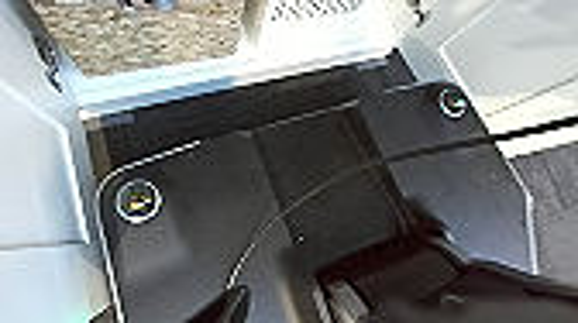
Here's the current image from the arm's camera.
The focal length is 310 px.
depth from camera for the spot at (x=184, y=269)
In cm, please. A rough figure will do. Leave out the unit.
39

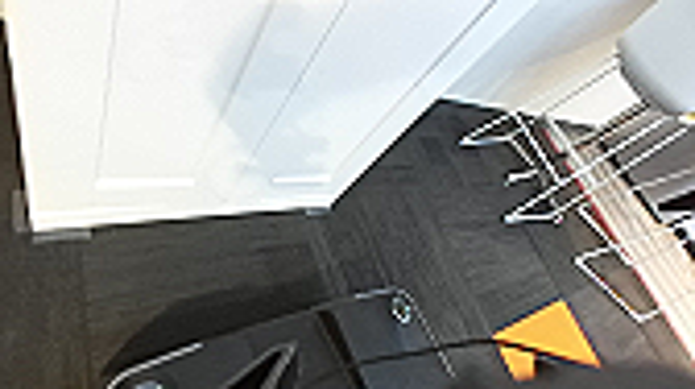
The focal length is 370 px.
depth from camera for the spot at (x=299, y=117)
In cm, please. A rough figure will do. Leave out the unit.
77

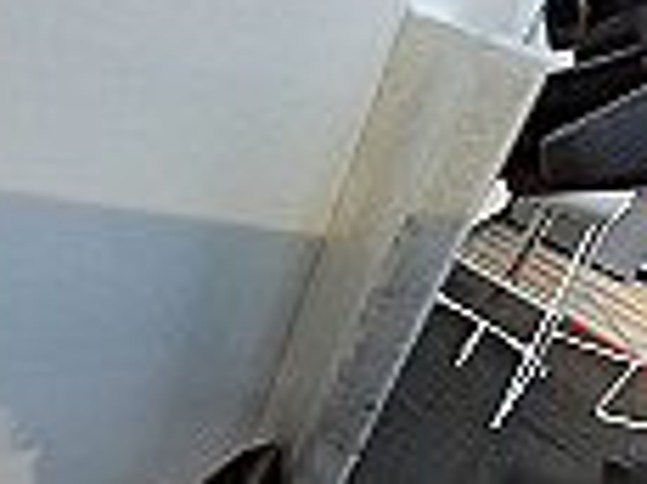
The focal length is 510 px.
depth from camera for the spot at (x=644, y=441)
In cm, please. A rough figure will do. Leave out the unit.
183

